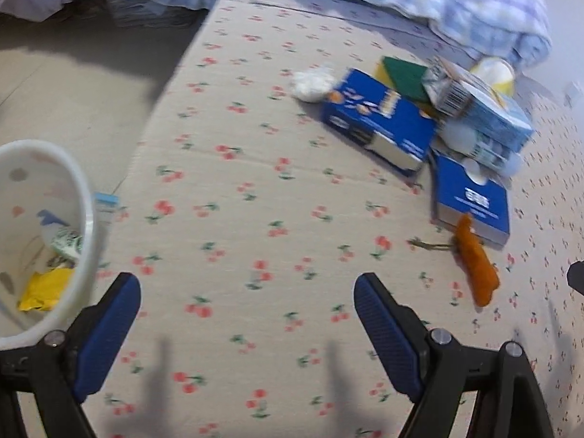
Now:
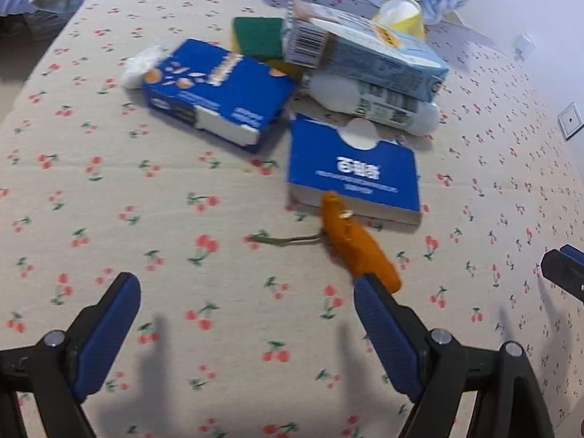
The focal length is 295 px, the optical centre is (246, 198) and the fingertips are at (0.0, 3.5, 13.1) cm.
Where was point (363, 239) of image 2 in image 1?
[480, 251]
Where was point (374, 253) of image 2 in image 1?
[485, 262]
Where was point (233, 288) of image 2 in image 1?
[401, 278]
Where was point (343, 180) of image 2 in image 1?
[470, 205]
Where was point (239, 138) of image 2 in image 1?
[402, 163]
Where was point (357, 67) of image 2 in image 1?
[480, 122]
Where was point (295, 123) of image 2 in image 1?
[438, 157]
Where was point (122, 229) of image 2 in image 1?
[316, 225]
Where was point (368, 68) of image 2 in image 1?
[487, 123]
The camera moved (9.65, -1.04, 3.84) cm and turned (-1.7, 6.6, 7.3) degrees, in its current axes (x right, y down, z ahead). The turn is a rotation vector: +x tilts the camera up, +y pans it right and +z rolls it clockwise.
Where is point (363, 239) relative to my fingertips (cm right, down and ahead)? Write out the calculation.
Match in image 1: (480, 251)
Lens distortion: too large to triangulate
Depth ≈ 15.3 cm
Right of the camera ≈ 6.5 cm
Down from the camera ≈ 2.3 cm
From the fingertips = (right, down, depth) - fingertips = (6.5, 2.3, 15.3) - (0.0, 3.5, 13.1) = (6.5, -1.2, 2.2) cm
If I closed now, would that point be between the fingertips? no
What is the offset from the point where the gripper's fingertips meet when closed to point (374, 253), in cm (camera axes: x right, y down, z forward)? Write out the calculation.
Match in image 1: (485, 262)
Lens distortion: too large to triangulate
Depth ≈ 14.9 cm
Right of the camera ≈ 7.0 cm
Down from the camera ≈ 3.0 cm
From the fingertips = (right, down, depth) - fingertips = (7.0, 3.0, 14.9) - (0.0, 3.5, 13.1) = (7.0, -0.5, 1.8) cm
If I closed now, would that point be between the fingertips? no
